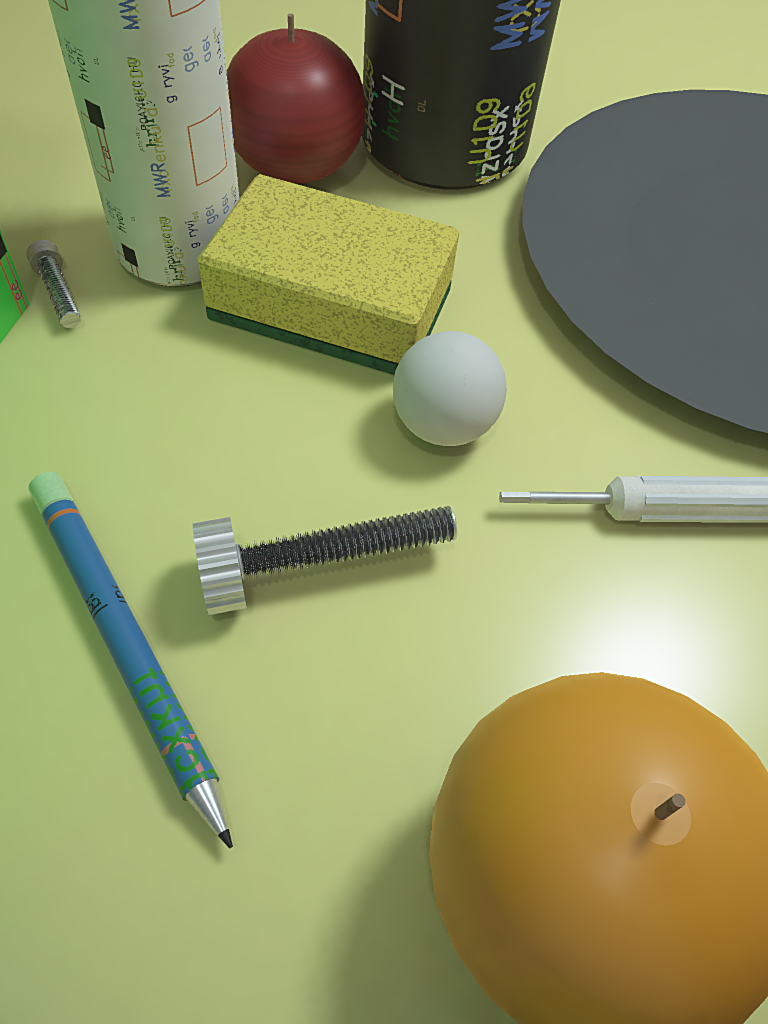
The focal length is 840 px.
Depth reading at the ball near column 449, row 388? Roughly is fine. Approximately 28 centimeters.
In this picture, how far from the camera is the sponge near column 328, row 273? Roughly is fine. Approximately 31 centimeters.
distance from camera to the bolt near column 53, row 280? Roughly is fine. Approximately 33 centimeters.
